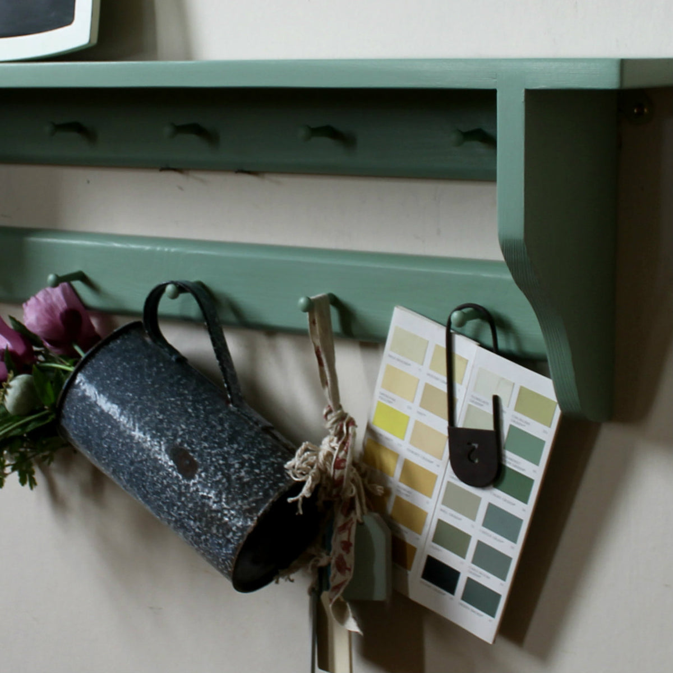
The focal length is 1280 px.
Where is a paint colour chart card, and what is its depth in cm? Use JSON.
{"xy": [424, 484], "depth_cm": 89.1}
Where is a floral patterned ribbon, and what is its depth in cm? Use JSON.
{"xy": [333, 467], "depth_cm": 88.5}
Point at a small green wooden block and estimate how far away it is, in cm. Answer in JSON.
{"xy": [371, 561], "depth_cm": 89.5}
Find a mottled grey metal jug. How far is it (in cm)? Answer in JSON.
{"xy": [189, 447], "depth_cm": 87.2}
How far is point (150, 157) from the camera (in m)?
0.947
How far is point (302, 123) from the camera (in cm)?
88.3
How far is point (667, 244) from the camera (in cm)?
81.1
